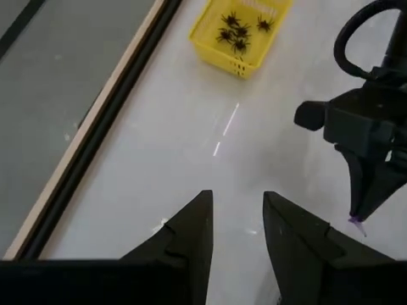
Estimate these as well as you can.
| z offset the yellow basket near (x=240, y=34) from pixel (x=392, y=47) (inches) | 9.2 |
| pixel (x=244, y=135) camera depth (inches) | 16.4 |
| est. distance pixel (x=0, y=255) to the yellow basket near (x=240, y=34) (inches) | 52.6 |
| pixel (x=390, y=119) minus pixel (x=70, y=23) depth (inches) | -51.2 |
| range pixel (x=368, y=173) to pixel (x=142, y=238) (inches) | 11.5 |
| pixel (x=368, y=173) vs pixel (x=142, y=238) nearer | pixel (x=368, y=173) |
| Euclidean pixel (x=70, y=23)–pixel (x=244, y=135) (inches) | 57.9 |
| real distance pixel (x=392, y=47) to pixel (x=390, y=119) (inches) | 3.3 |
